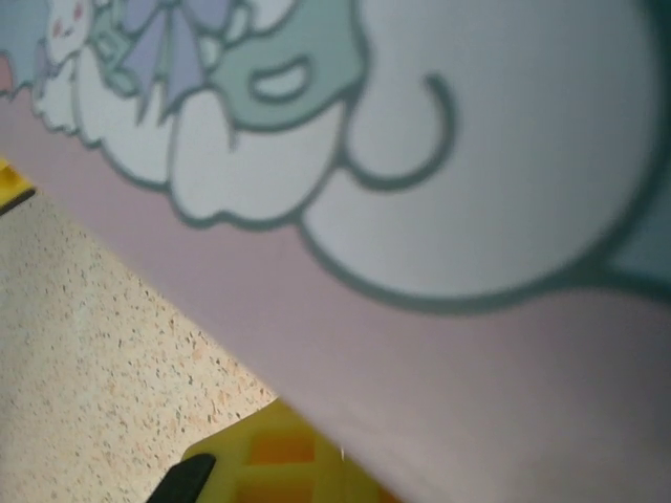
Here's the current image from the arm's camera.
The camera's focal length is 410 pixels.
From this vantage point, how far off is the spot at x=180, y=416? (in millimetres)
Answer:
About 165 mm.
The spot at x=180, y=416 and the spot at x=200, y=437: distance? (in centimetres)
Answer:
About 1.5 cm.
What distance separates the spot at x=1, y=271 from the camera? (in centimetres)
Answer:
About 31.3 cm.
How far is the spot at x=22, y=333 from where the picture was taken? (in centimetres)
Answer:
About 28.1 cm.
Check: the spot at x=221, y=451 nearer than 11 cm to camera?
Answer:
Yes.
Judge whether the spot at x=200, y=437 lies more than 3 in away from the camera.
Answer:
Yes.
